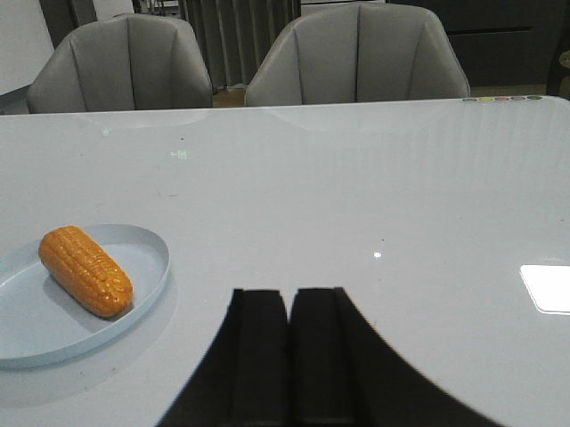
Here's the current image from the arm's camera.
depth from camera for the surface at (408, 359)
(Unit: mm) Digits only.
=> 313
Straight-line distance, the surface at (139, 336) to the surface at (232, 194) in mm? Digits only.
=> 244
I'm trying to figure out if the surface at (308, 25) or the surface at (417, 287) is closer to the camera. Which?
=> surface at (417, 287)
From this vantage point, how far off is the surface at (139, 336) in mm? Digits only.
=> 354
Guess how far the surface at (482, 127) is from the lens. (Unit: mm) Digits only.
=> 698
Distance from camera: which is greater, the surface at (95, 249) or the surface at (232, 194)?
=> surface at (232, 194)
